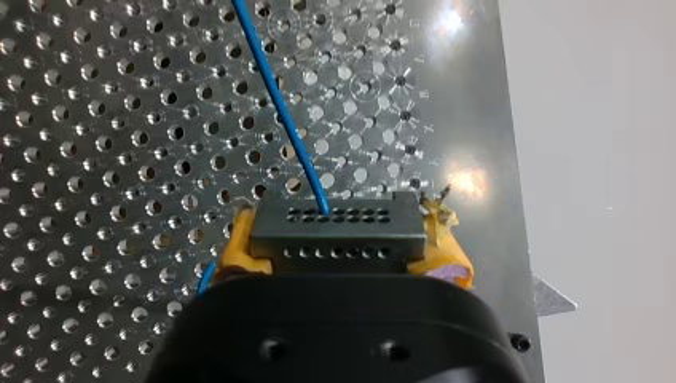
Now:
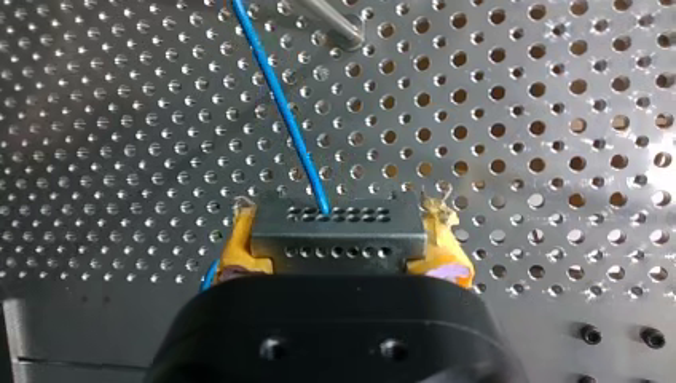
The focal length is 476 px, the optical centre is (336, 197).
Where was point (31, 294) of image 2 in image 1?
out of view
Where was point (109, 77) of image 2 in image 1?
out of view
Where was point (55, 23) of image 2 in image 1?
out of view
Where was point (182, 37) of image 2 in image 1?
out of view
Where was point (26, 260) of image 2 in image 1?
out of view
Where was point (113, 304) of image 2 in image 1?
out of view
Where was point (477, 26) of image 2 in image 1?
out of view
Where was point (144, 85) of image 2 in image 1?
out of view
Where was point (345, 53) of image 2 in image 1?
out of view
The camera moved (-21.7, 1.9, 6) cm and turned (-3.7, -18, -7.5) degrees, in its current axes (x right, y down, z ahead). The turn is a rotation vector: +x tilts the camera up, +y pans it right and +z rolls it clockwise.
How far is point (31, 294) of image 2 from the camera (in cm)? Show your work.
In image 1: out of view, so can't triangulate
Depth ≈ 37.3 cm
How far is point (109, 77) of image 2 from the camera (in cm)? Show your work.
In image 1: out of view, so can't triangulate
Depth ≈ 32.8 cm
